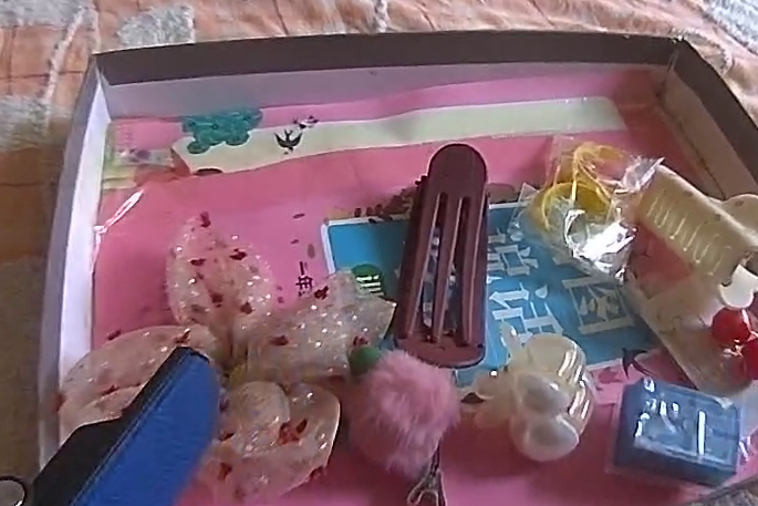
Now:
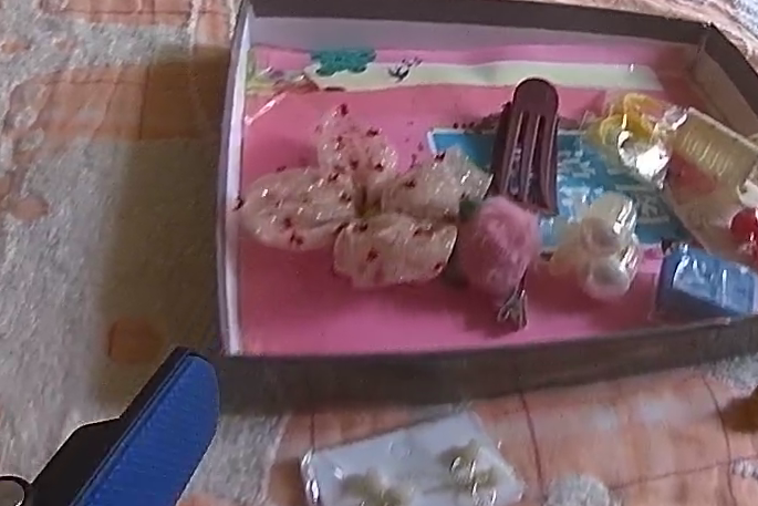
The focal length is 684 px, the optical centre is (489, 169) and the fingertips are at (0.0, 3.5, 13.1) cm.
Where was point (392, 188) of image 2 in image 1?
[261, 343]
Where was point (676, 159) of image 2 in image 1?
[642, 233]
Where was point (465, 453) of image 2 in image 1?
out of view
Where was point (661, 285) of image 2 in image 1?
[620, 438]
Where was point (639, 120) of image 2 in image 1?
[592, 187]
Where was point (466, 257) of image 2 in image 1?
[358, 437]
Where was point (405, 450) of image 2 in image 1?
out of view
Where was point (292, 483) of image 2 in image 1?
out of view
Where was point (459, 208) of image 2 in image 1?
[349, 362]
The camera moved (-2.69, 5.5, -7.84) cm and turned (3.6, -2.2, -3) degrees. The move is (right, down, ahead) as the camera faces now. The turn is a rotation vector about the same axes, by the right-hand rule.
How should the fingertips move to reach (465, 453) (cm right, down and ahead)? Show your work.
Match in image 1: out of view, so can't triangulate
Depth ≈ 21.7 cm
Right of the camera ≈ -0.8 cm
Down from the camera ≈ 9.6 cm
From the fingertips = (right, down, depth) − fingertips = (-0.8, 9.6, 21.7) − (0.0, 3.5, 13.1) = (-0.8, 6.1, 8.6) cm
Between the fingers? no
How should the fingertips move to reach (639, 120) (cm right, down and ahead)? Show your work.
Match in image 1: (592, 187)
Lens distortion: small
With the camera's turn undone = (592, 187) rotated by (-3.6, 2.2, 3) degrees = (617, 237)
Parallax in y = 237 − 120 = 117 px
Pixels from centre = 237 − 169 = 68 px
Depth = (focal length × move down − pixels from centre × move ahead) ÷ parallax = (684 × 5.5 − 68 × (-7.84)) ÷ 117 = (3762 − (-533.12)) ÷ 117 = 4295.12 ÷ 117 = 36.7 cm
Right of the camera ≈ 8.2 cm
Down from the camera ≈ -2.7 cm
From the fingertips = (right, down, depth) − fingertips = (8.2, -2.7, 36.7) − (0.0, 3.5, 13.1) = (8.2, -6.2, 23.6) cm
Between the fingers? no
